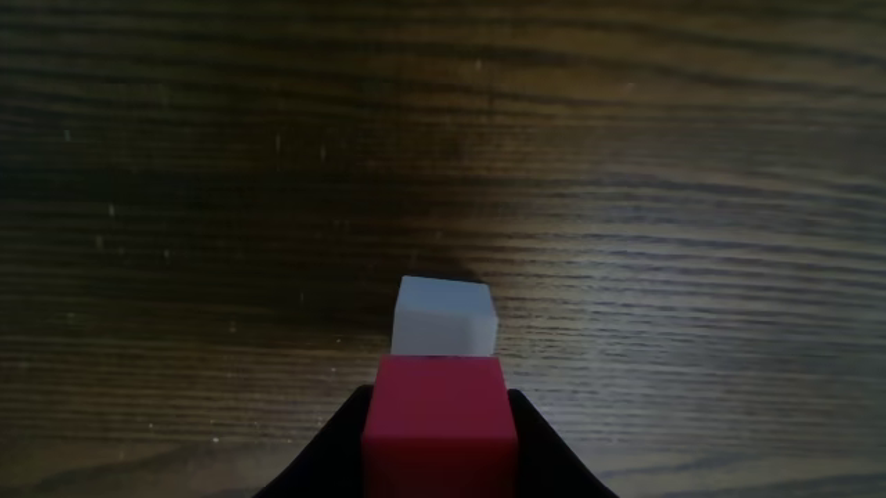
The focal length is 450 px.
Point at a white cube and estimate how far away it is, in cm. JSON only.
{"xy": [446, 317], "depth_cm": 11.3}
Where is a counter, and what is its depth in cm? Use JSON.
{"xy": [208, 165], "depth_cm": 12.8}
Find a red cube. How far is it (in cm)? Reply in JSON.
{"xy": [442, 436], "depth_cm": 7.3}
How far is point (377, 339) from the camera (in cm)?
14.1
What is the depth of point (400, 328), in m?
0.113
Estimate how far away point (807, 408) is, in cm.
14.6
